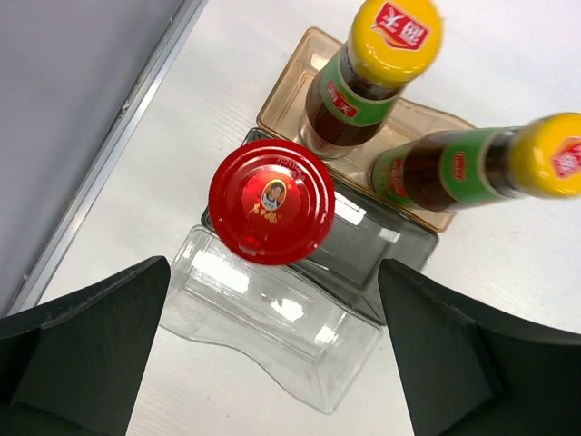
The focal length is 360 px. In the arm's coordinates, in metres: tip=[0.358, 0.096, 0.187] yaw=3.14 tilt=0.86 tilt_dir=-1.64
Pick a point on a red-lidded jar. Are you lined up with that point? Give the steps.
Red-lidded jar: pixel (270, 202)
Where the gripper would land if it went straight down: (271, 255)
Error right in the picture ~ 0.000 m
Error up in the picture ~ 0.026 m
Picture right, in the arm's axes = (cos(yaw), sin(yaw)) = (cos(3.14), sin(3.14)) = (-1.000, 0.002)
Picture up, in the arm's axes = (-sin(yaw), cos(yaw)) = (-0.002, -1.000)
Move = error right * picture right + error up * picture up = 0.000 * (-1.000, 0.002) + 0.026 * (-0.002, -1.000) = (0.000, -0.026) m
New position = tip + move = (0.358, 0.096) + (0.000, -0.026) = (0.358, 0.070) m
Length of the move = sqrt(0.000**2 + (-0.026)**2) = 0.026 m
Lined up (within 0.02 m)? 0.026 >= 0.02, so no
